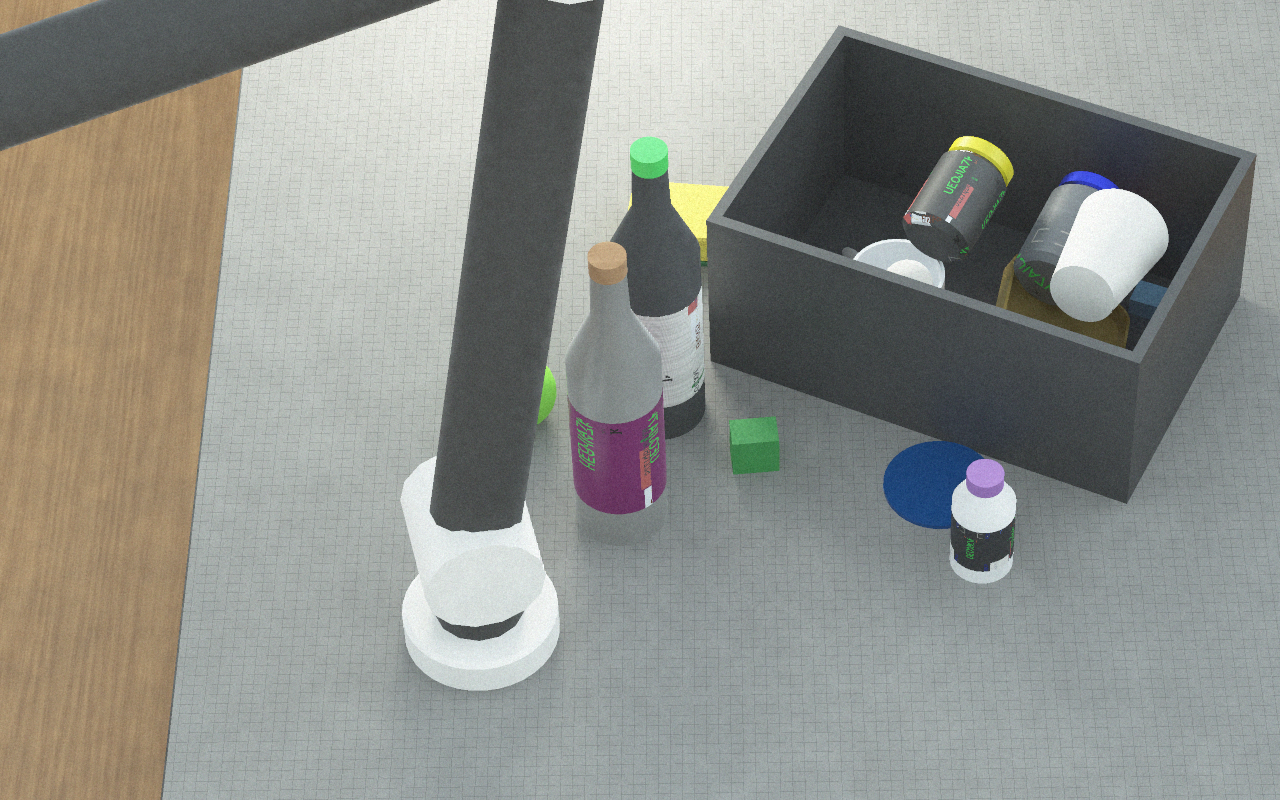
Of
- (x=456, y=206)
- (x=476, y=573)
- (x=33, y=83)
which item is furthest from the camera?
(x=456, y=206)

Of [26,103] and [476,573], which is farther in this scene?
[476,573]

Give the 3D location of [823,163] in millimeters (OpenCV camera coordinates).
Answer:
(160, -206, 3330)

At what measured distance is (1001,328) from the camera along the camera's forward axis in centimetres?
304.9

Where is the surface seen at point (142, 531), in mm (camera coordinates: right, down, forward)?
(-528, 140, 4047)

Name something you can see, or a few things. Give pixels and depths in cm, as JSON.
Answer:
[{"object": "cup", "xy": [1107, 253], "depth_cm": 306.0}, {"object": "coaster", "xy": [927, 481], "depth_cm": 314.7}]

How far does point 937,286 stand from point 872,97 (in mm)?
206

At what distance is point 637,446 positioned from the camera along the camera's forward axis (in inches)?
119.36

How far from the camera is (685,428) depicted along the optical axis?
10.473 feet

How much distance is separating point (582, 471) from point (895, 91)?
47.3cm

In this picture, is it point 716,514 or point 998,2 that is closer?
point 716,514

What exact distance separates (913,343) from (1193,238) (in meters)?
0.295

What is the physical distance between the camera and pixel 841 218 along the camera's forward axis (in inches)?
132.13

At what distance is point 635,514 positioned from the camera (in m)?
3.091

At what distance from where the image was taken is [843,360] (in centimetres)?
316.9

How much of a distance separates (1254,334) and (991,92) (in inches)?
12.02

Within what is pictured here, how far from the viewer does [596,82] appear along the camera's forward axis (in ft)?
11.446

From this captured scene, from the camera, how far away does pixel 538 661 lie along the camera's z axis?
302.3cm
